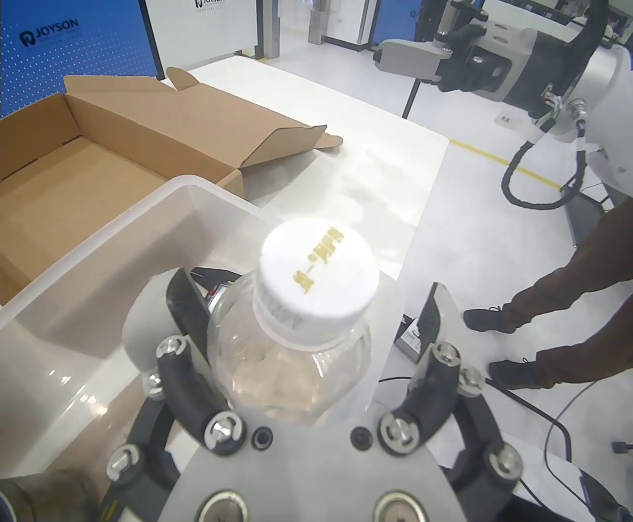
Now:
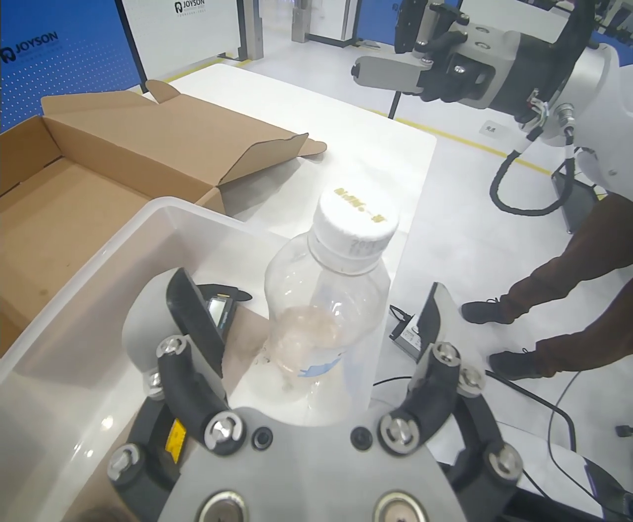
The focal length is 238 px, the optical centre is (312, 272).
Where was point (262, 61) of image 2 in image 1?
[278, 60]
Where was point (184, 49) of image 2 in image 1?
[201, 44]
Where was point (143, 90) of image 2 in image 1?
[161, 79]
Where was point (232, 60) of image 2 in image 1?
[248, 57]
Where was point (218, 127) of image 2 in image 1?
[236, 116]
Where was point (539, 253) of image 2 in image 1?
[544, 265]
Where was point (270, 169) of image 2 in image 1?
[285, 160]
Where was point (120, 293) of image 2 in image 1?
[139, 262]
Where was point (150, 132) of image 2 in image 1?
[170, 115]
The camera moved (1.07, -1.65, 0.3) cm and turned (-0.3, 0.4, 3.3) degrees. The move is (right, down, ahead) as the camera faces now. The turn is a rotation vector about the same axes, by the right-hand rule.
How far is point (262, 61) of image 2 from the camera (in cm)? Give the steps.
In image 1: (278, 60)
Lens distortion: too large to triangulate
Depth: about 273.6 cm
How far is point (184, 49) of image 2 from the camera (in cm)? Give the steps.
In image 1: (201, 44)
Lens distortion: too large to triangulate
Depth: about 217.5 cm
